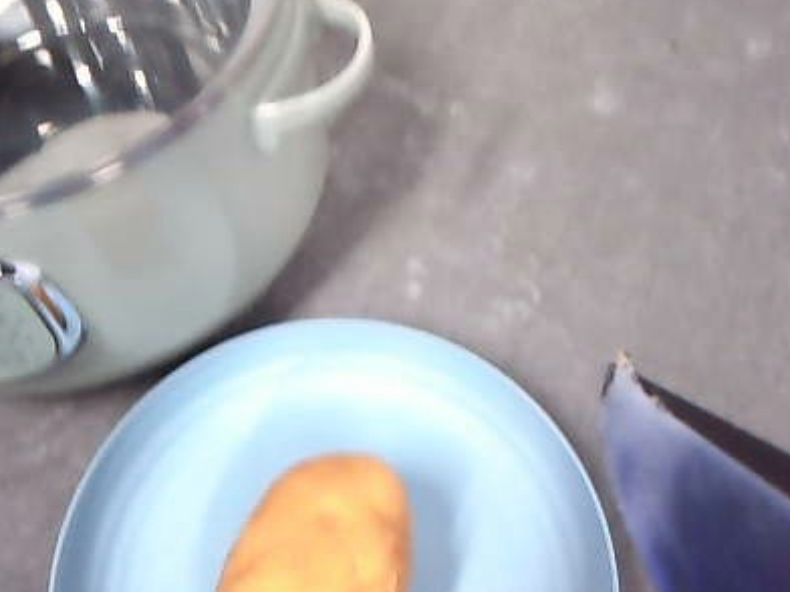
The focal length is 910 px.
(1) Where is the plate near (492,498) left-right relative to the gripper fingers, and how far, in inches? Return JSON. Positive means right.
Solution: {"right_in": 3.1}
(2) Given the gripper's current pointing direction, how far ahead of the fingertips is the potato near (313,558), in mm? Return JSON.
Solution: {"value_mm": 116}
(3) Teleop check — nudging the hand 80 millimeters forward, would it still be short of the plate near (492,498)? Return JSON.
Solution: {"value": true}
